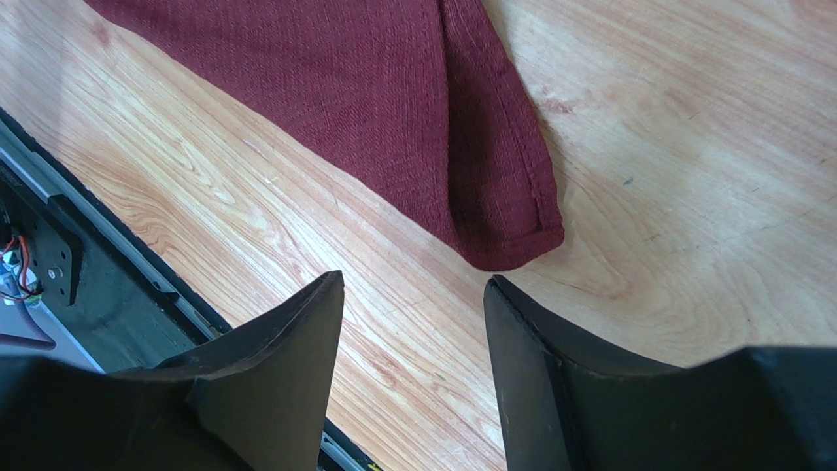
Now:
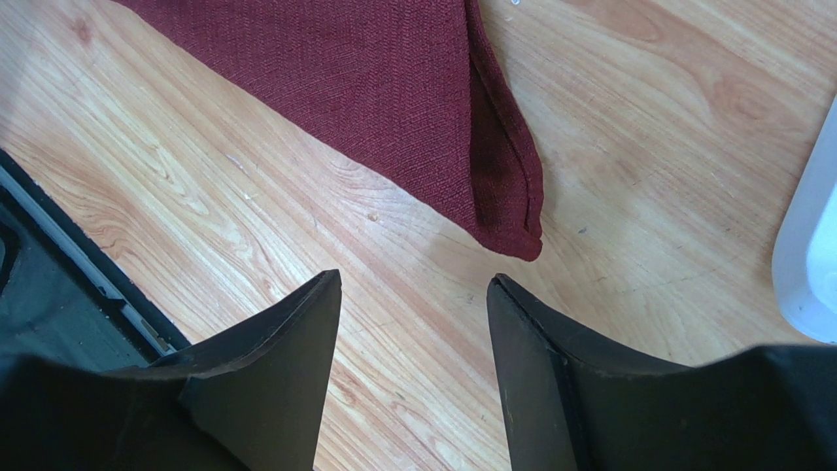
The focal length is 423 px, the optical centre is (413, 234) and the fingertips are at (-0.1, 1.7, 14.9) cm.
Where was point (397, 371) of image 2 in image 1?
[434, 352]
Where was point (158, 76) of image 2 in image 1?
[172, 68]
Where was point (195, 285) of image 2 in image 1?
[233, 274]
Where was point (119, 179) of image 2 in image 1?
[153, 177]
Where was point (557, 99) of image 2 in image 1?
[586, 27]
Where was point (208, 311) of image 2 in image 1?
[247, 299]
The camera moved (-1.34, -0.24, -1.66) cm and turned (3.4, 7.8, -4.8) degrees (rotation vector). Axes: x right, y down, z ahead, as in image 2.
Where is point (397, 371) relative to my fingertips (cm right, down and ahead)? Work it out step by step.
In image 1: (434, 352)
Lens distortion: small
Without the rotation = (434, 352) rotated by (-3.4, -7.8, 4.8) degrees = (365, 379)
Disparity in x = 365 - 397 = -32 px
Pixels from centre = 365 - 413 = -48 px
Depth = (focal length · move right - pixels from centre · move ahead) / disparity = (423 · (-1.34) - (-48) · (-1.66)) / (-32) = (-566.82 - 79.68) / (-32) = -646.5 / (-32) = 20.2 cm
Right of the camera = (x - centre x) · depth / focal length = (397 - 413) · 20.2 / 423 = -0.8 cm
Down from the camera = (y - centre y) · depth / focal length = (371 - 234) · 20.2 / 423 = 6.5 cm
Offset = (right, down, depth) - fingertips = (-0.8, 6.5, 20.2) - (-0.1, 1.7, 14.9) = (-0.7, 4.8, 5.3) cm
Would the fingertips close on that exact spot? no
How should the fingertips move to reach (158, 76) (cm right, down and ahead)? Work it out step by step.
In image 1: (172, 68)
Lens distortion: small
Without the rotation = (172, 68) rotated by (-3.4, -7.8, 4.8) degrees = (111, 60)
Disparity in x = 111 - 158 = -47 px
Pixels from centre = 111 - 413 = -302 px
Depth = (focal length · move right - pixels from centre · move ahead) / disparity = (423 · (-1.34) - (-302) · (-1.66)) / (-47) = (-566.82 - 501.32) / (-47) = -1068.14 / (-47) = 22.7 cm
Right of the camera ≈ -13.8 cm
Down from the camera ≈ -8.6 cm
Offset = (right, down, depth) - fingertips = (-13.8, -8.6, 22.7) - (-0.1, 1.7, 14.9) = (-13.7, -10.3, 7.8) cm
Would the fingertips close on that exact spot? no
